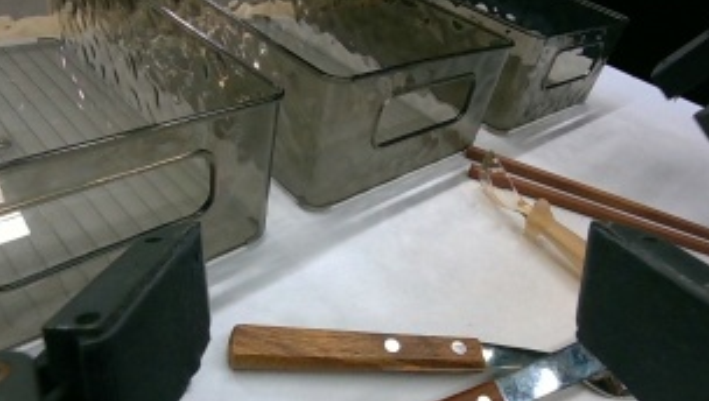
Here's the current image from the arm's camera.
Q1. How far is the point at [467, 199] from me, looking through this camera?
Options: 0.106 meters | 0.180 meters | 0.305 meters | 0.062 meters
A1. 0.305 meters

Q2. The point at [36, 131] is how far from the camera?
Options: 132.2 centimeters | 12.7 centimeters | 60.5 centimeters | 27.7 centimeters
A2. 27.7 centimeters

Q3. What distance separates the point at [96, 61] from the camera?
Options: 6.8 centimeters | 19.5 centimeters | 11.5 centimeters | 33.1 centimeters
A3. 33.1 centimeters

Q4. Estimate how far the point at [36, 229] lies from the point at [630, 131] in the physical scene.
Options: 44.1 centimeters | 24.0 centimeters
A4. 44.1 centimeters

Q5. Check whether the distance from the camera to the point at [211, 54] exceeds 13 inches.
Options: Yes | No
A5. No

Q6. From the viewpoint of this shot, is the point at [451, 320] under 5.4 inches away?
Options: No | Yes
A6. No

